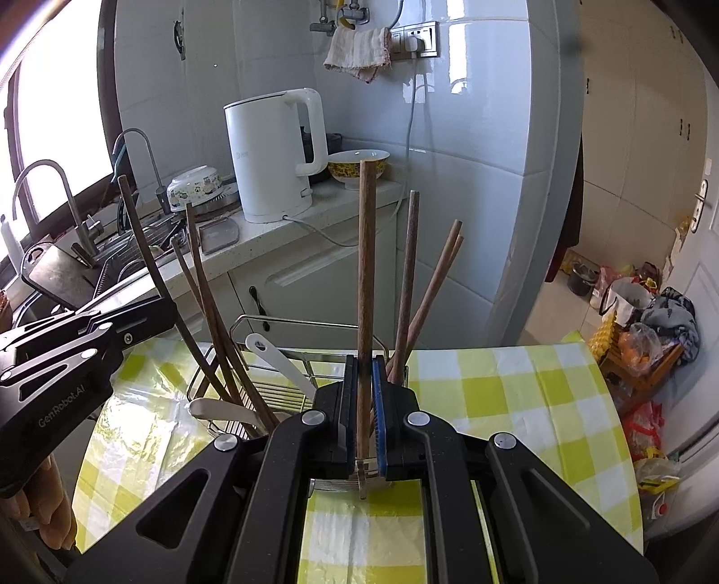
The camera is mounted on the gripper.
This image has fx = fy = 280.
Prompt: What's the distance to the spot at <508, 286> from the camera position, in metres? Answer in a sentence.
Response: From where the picture was taken, the spot at <508, 286> is about 0.610 metres away.

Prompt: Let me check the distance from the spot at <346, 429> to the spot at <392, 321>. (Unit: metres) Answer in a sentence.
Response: Taking depth into account, the spot at <346, 429> and the spot at <392, 321> are 0.894 metres apart.

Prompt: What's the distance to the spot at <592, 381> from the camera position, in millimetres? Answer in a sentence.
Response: From the lens, the spot at <592, 381> is about 297 millimetres away.

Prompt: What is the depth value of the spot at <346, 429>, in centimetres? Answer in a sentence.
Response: The spot at <346, 429> sits 7.6 centimetres from the camera.

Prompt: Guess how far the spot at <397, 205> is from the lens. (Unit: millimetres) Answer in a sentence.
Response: The distance from the camera to the spot at <397, 205> is 676 millimetres.

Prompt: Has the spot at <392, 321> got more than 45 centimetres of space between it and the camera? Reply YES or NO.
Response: YES

